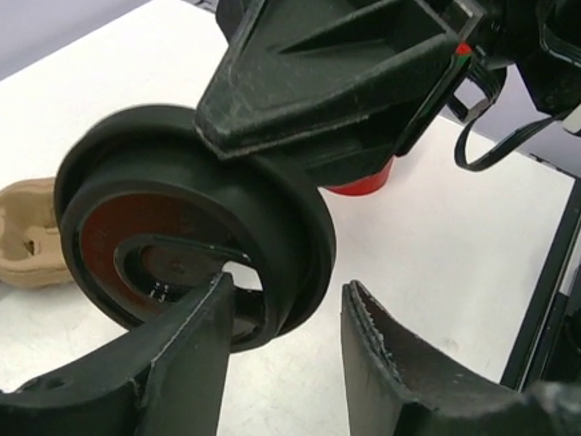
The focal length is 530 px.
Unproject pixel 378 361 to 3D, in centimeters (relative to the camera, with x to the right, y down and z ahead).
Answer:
(1.4, 2.3, 8.5)

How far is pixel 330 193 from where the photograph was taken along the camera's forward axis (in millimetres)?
626

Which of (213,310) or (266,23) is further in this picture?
(266,23)

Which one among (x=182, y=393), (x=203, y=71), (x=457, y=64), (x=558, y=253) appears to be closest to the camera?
(x=182, y=393)

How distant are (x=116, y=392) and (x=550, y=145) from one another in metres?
0.79

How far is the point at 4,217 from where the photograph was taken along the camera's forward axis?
1.571ft

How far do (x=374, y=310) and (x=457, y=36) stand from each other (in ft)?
0.30

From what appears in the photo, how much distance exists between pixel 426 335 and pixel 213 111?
1.438ft

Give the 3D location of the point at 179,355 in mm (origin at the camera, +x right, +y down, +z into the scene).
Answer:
(-19, 24, 90)

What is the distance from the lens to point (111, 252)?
0.16 meters

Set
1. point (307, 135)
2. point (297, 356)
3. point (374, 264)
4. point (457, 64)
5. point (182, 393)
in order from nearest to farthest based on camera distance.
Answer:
point (182, 393) → point (307, 135) → point (457, 64) → point (297, 356) → point (374, 264)

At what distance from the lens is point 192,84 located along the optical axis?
28.95 inches

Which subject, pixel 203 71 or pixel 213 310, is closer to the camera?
pixel 213 310

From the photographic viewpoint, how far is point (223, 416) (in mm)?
444

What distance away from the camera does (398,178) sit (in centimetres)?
65.4

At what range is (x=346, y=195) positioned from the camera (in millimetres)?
625

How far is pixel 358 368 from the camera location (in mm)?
97

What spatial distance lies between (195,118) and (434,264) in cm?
48.1

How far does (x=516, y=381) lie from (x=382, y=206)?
0.781 feet

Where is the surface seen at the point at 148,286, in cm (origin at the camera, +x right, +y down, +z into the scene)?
(-4.4, 2.1, 16.4)

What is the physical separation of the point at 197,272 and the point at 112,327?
1.211ft

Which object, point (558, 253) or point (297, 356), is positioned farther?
point (558, 253)

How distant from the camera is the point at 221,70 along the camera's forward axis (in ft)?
0.46
